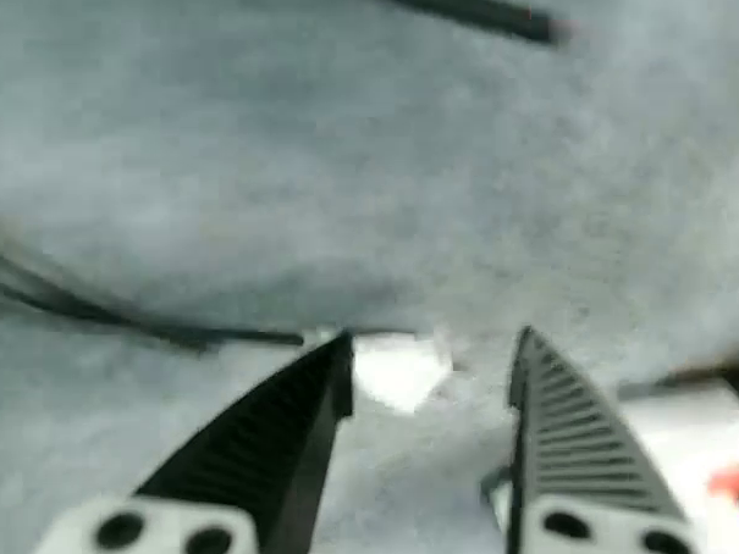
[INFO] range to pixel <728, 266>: 17.1 cm
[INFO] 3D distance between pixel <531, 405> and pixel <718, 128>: 9.3 cm
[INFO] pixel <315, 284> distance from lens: 14.7 cm
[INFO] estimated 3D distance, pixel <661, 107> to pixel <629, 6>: 2.8 cm
